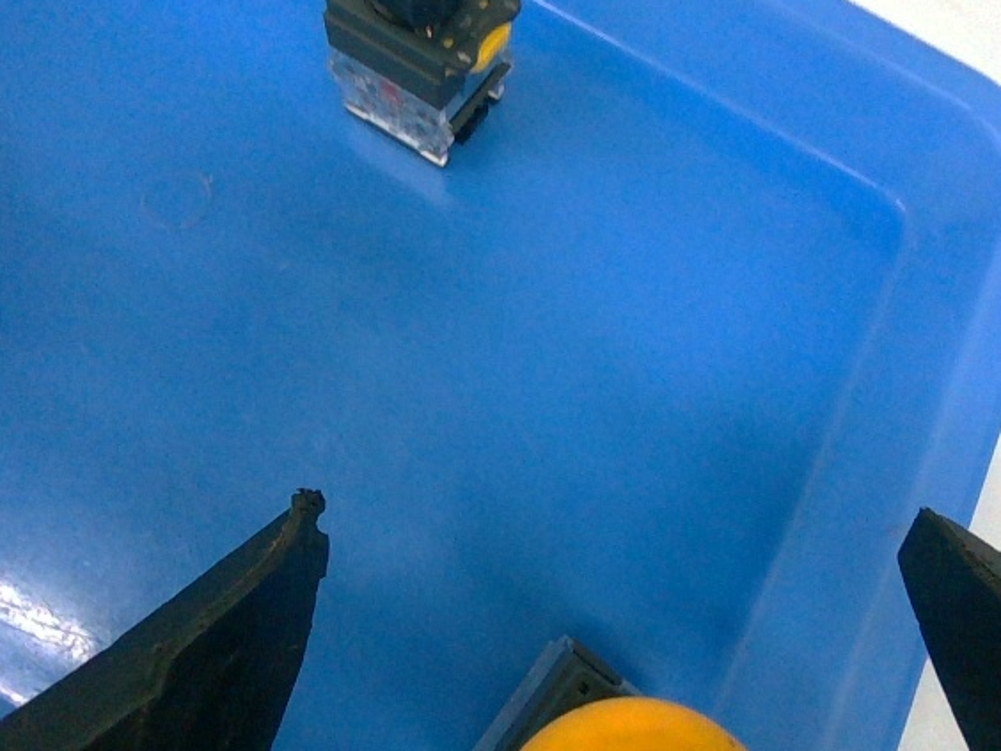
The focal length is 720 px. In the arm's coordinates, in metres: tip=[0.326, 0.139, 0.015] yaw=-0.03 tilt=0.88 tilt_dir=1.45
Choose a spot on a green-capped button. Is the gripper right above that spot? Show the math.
Green-capped button: pixel (410, 38)
Where the gripper would land: (564, 566)
Error right in the image ≈ -0.039 m
Error up in the image ≈ 0.105 m
Image right, in the arm's axes = (cos(yaw), sin(yaw)) = (cos(-0.03), sin(-0.03)) = (1.000, -0.030)
Image up, in the arm's axes = (-sin(yaw), cos(yaw)) = (0.030, 1.000)
Move = error right * image right + error up * image up = -0.039 * (1.000, -0.030) + 0.105 * (0.030, 1.000) = (-0.036, 0.106) m
Target = tip + move = (0.326, 0.139) + (-0.036, 0.106) = (0.290, 0.245) m
Length of the move = sqrt((-0.036)^2 + 0.106^2) = 0.112 m
Lined up (within 0.02 m)? 0.112 >= 0.02, so no
